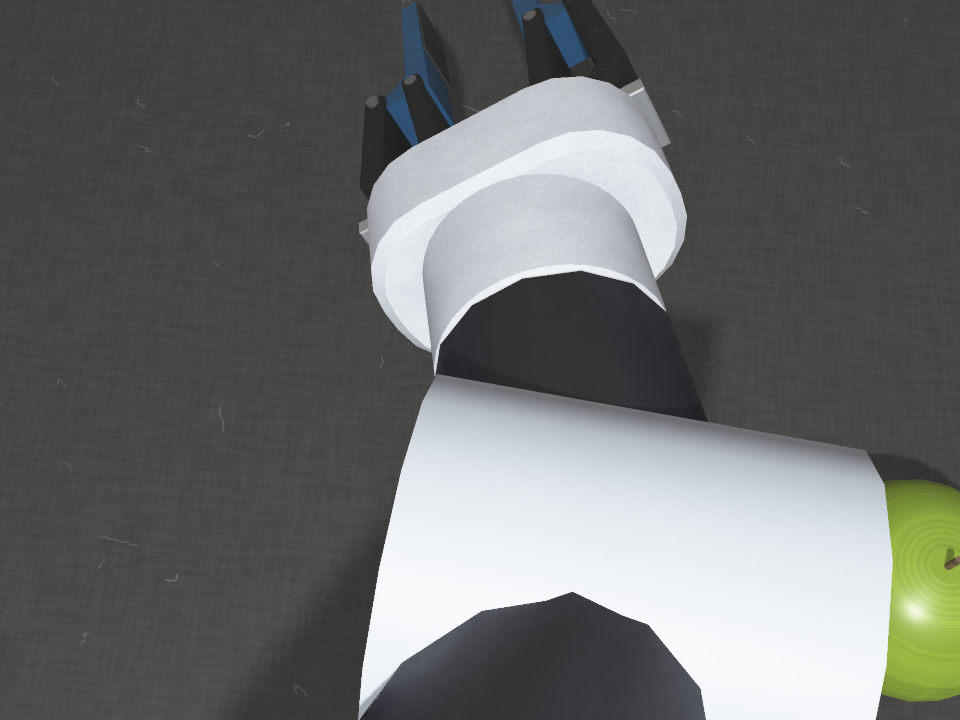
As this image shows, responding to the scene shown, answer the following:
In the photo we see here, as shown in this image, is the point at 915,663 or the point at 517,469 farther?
the point at 915,663

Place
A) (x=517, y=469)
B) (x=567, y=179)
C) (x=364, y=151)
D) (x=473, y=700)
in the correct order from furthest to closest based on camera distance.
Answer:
(x=364, y=151), (x=567, y=179), (x=517, y=469), (x=473, y=700)

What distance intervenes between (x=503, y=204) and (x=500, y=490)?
10.5 centimetres

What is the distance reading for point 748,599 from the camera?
0.194m

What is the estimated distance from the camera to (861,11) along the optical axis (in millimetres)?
571

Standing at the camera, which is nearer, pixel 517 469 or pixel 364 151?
pixel 517 469

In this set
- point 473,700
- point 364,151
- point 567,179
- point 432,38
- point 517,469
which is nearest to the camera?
point 473,700

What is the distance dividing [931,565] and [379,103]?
0.794 ft

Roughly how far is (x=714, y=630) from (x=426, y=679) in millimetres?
48

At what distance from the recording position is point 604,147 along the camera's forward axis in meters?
0.296

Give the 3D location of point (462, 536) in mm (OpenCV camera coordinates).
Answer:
(-3, 30, 198)

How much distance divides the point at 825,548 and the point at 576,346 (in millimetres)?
71

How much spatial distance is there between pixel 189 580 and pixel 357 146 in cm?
21.1

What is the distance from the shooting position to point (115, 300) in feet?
1.682

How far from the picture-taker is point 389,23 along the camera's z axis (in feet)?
1.868

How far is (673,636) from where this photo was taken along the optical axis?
0.632 ft

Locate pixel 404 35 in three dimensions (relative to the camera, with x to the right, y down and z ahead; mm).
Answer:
(-27, -117, 422)

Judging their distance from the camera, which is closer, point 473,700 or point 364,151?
point 473,700

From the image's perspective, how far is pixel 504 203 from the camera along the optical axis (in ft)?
0.943

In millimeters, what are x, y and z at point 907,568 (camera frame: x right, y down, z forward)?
(144, 70, 394)

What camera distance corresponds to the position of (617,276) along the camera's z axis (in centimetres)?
27.0

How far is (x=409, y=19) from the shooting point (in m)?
0.429

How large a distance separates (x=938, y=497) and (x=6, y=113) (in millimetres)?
440
